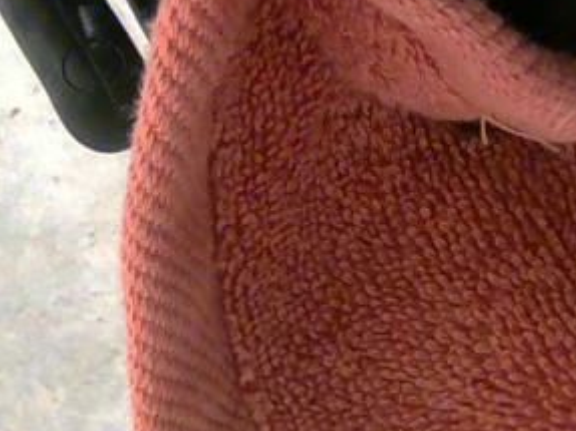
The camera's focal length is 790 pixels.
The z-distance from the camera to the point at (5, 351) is 70 cm.
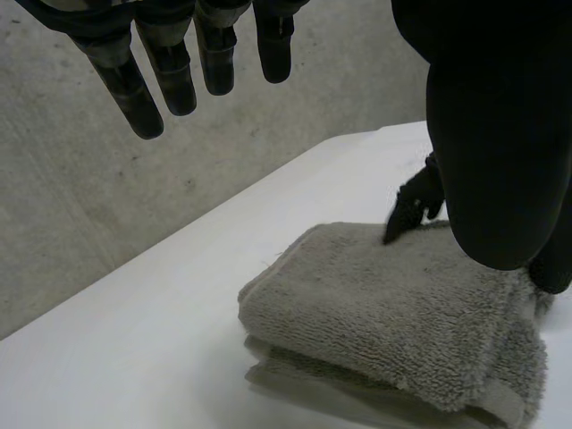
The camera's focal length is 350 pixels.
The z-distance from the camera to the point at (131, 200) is 67 cm.
